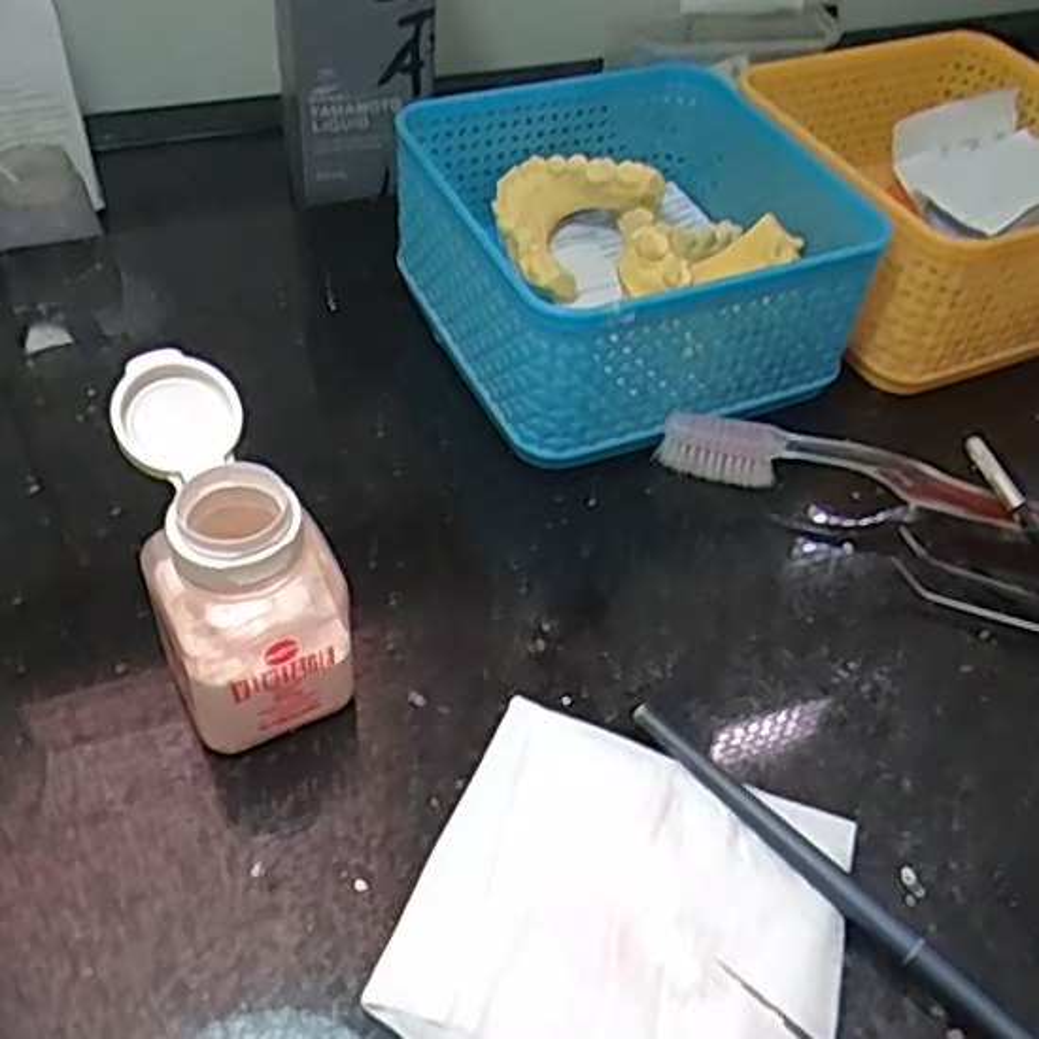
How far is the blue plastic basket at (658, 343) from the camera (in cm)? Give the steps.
Endpoints: (395, 256), (881, 256)
Real span ≈ 17.1 cm
Span in the image = 881 - 395 = 486 px
Focal length ≈ 1090 px
Distance = focal length · real span / span in the image = 1090 · 17.1 / 486 = 38.4 cm
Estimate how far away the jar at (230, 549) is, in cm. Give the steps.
Endpoints: (168, 347), (296, 729)
Real span ≈ 10.0 cm
Span in the image = √((296 - 168)² + (729 - 347)²) = 403 px
Distance = focal length · real span / span in the image = 1090 · 10.0 / 403 = 27.0 cm
